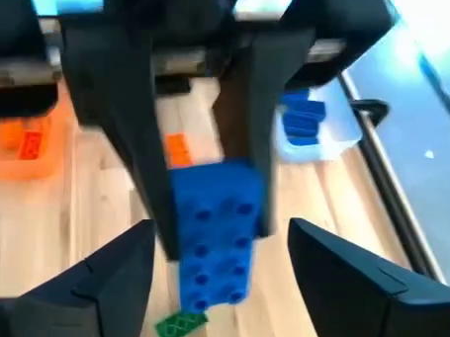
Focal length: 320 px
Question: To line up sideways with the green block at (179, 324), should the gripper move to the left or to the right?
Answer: Left.

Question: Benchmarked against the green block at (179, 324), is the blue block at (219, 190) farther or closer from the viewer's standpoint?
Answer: Closer.

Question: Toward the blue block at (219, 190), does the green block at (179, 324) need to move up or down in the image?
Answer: Up.

